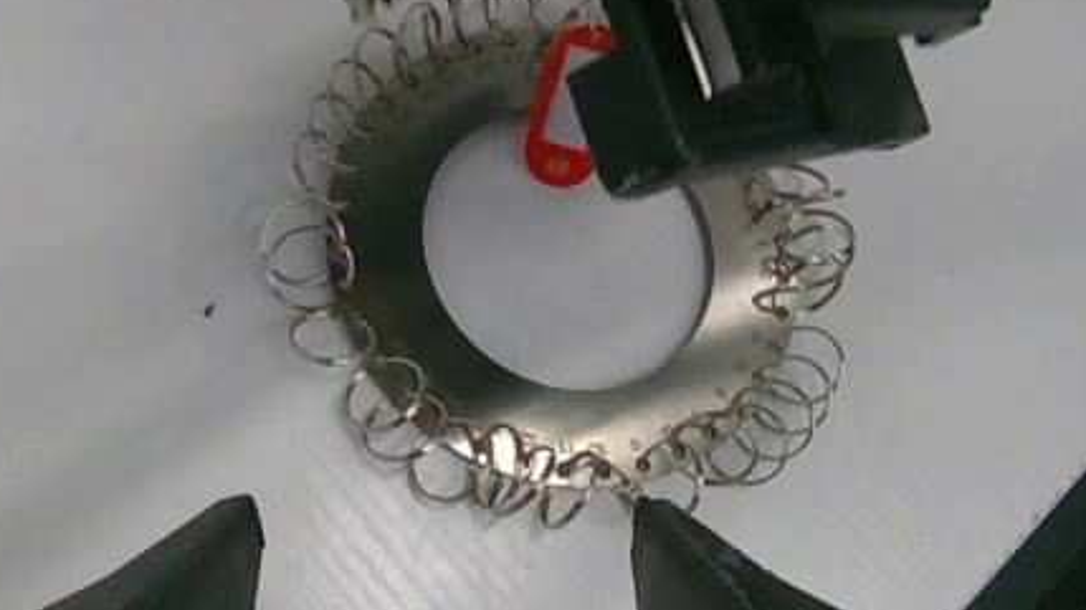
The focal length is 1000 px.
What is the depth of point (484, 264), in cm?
27.7
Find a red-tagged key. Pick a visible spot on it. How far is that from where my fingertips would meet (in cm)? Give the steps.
Where the fingertips would meet: pixel (443, 517), depth: about 14.9 cm
Red-tagged key: pixel (558, 148), depth: about 28.7 cm
Forward = object depth - fingertip depth = 28.7 - 14.9 = 13.8 cm
Right of the fingertips: about 3.2 cm
Down from the fingertips: about -9.1 cm
Straight-line distance = sqrt(forward^2 + right^2 + down^2) = sqrt(13.8^2 + 3.2^2 + (-9.1)^2) = 16.8 cm
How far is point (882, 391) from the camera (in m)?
0.292
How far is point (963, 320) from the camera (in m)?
0.304
